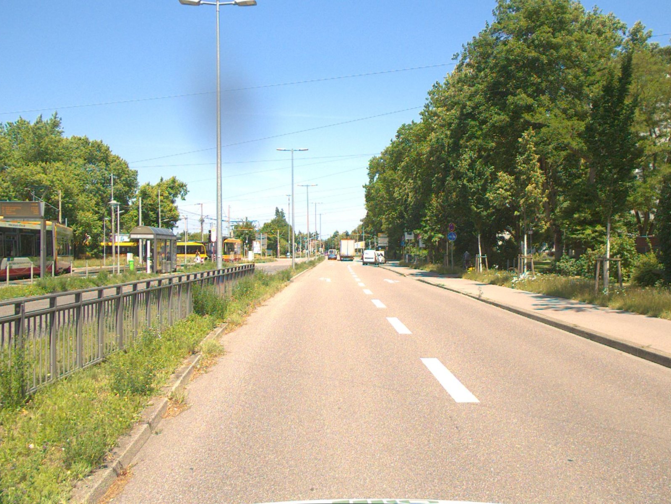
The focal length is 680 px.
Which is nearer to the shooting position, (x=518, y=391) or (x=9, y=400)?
(x=9, y=400)

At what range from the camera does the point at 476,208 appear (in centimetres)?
3741

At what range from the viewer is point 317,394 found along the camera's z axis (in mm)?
7320

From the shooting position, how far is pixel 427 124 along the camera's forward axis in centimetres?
6608

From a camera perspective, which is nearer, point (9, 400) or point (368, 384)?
point (9, 400)

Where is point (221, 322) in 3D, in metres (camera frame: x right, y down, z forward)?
(-2.22, 1.32, 13.29)

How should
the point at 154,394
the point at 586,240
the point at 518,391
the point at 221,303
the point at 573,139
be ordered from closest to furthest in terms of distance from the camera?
the point at 154,394
the point at 518,391
the point at 221,303
the point at 573,139
the point at 586,240

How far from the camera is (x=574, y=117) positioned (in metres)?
33.7

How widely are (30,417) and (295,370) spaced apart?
13.0 feet

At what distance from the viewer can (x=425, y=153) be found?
2456 inches

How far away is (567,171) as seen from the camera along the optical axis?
40270 millimetres

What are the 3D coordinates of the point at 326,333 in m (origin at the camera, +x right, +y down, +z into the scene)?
(-0.16, 1.45, 12.68)

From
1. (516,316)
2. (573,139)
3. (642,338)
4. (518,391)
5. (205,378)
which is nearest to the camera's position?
(518,391)

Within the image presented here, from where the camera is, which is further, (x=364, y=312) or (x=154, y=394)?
(x=364, y=312)

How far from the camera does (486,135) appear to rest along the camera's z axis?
3790 centimetres

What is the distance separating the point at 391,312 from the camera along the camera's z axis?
17017mm

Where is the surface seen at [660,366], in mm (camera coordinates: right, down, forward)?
(4563, 1538, 9434)

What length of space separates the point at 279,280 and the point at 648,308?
17154 millimetres

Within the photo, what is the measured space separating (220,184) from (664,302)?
12.5 meters

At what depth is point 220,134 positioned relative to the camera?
67.3ft

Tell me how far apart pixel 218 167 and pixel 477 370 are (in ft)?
43.5

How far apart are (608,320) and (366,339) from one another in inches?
226

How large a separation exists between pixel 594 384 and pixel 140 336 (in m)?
5.99
